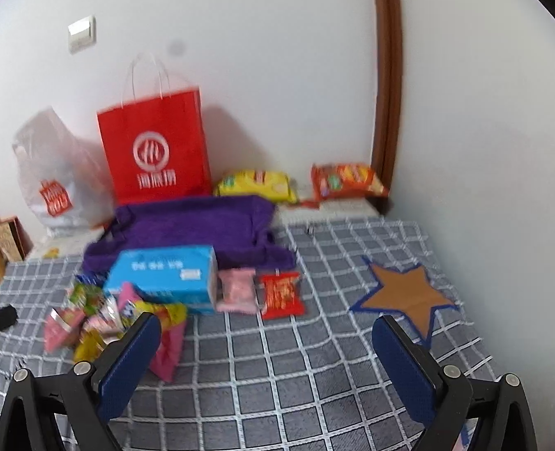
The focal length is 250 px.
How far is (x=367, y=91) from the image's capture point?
0.596 m

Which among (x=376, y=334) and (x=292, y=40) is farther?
(x=292, y=40)

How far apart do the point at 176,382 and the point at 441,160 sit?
0.611 metres

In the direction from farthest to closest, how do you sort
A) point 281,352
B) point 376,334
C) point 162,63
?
point 162,63 > point 281,352 > point 376,334

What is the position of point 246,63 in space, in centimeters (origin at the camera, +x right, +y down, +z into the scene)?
(-6.9, -39.4, 52.2)

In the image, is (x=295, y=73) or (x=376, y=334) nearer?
(x=376, y=334)

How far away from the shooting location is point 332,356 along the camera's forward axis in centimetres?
26.1

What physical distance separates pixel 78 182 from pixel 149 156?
18.6 cm

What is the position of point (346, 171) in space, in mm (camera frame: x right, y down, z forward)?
(179, -141, 635)

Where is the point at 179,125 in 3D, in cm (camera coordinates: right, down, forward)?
(-19.5, -20.4, 45.7)

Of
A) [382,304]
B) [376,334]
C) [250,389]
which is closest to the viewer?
[376,334]

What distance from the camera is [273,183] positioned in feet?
1.957

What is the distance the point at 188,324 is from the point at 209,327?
30 mm

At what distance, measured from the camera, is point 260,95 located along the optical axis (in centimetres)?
56.9

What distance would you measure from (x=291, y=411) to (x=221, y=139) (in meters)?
0.594

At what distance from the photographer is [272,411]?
0.209 meters

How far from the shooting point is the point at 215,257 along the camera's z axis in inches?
14.57

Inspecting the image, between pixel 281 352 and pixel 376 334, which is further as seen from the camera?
pixel 281 352

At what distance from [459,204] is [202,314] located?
0.508 m

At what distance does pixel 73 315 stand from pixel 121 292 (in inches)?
3.42

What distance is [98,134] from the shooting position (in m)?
0.522

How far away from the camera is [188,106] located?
436mm

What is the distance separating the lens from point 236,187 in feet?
1.872
